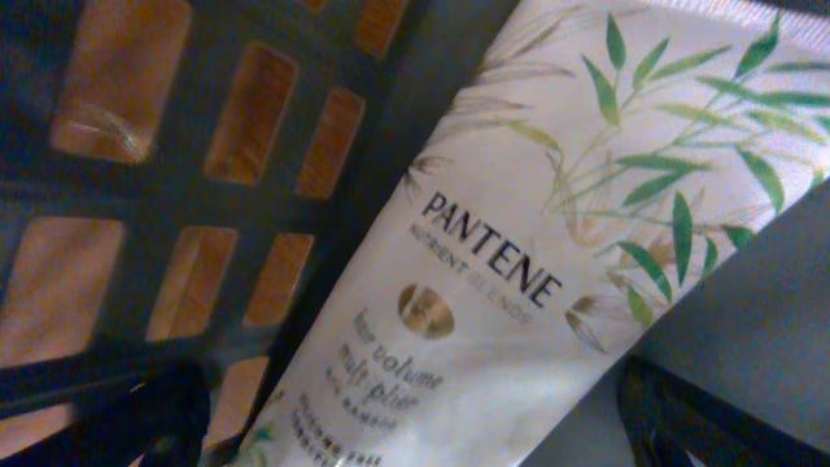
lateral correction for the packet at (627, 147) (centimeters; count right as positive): 3.8
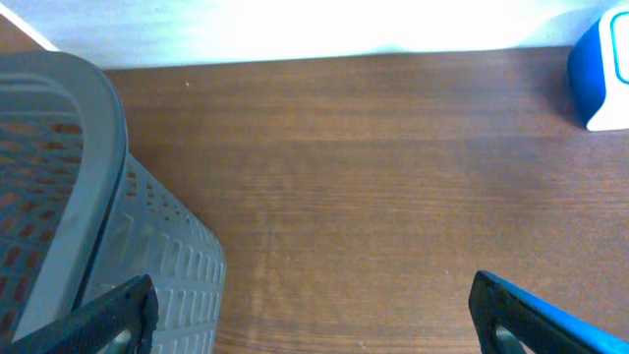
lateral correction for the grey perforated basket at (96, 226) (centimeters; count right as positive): -9.6
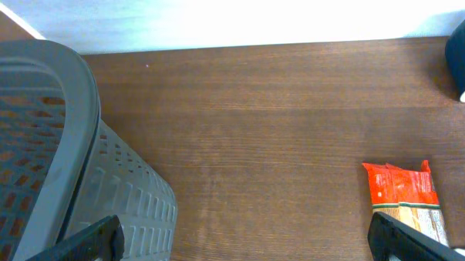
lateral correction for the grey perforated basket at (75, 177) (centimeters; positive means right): -9.6
